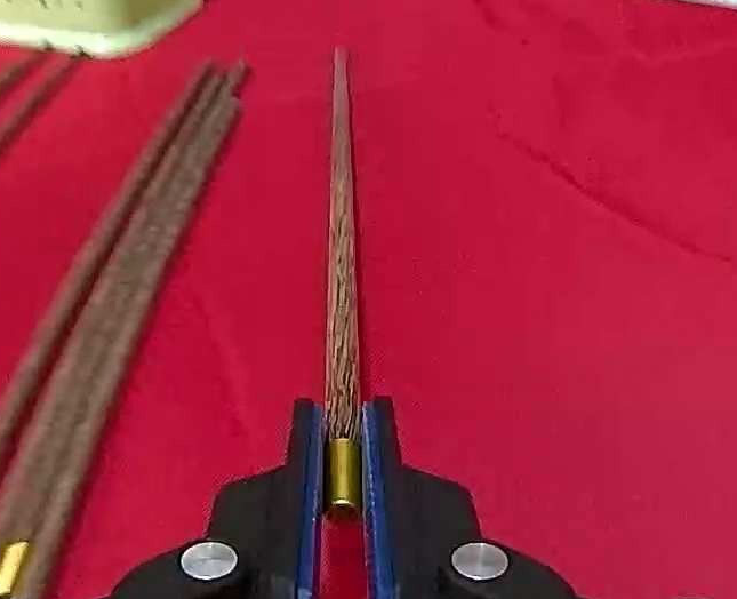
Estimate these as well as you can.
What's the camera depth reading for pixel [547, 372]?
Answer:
0.207 meters
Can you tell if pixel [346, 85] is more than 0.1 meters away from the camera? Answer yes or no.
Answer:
Yes
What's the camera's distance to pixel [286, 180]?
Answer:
0.264 meters
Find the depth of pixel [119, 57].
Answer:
0.328 meters
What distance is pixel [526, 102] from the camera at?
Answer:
0.302 meters
